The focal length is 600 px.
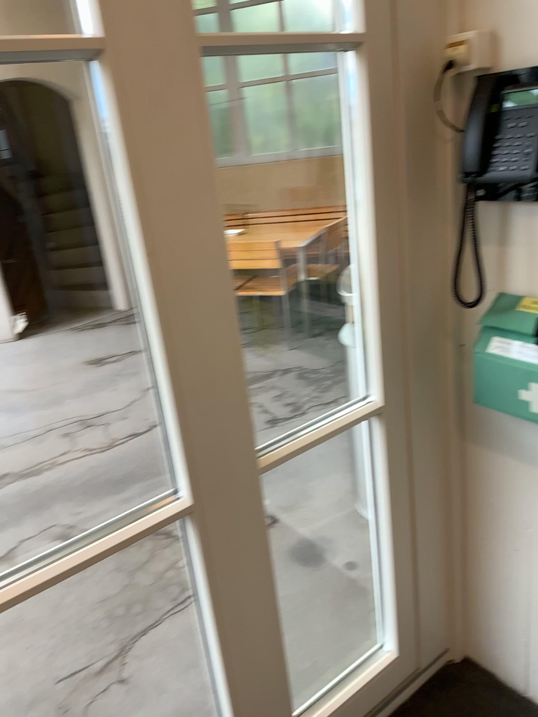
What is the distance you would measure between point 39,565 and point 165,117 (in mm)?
765

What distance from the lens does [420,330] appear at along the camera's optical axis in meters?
1.43

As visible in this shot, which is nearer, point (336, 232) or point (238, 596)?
point (238, 596)

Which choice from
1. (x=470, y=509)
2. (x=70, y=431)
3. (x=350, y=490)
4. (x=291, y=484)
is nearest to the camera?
(x=470, y=509)

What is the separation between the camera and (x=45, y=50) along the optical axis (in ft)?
2.67

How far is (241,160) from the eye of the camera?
2.00m

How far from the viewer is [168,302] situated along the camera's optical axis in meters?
1.00

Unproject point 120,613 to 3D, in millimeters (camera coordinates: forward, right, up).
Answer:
(2154, -532, -950)

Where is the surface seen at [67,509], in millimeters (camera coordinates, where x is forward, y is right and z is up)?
(2822, -949, -754)

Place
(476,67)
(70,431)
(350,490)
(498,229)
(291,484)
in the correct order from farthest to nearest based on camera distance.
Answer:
(70,431) → (291,484) → (350,490) → (498,229) → (476,67)

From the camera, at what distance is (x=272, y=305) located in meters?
2.11

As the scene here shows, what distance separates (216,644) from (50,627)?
1141 millimetres

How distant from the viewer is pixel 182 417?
1060mm

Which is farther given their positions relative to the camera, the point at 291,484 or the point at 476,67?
the point at 291,484

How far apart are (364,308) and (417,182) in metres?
0.30

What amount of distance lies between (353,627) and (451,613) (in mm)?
357

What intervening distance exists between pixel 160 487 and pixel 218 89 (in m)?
1.86

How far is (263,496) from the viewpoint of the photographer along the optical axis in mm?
2514

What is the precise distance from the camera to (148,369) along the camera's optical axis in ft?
10.0

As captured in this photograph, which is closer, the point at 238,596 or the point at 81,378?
the point at 238,596

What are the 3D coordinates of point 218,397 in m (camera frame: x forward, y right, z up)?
(1.11, -0.09, -0.09)

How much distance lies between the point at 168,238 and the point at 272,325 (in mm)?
1174

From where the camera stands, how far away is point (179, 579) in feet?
7.52
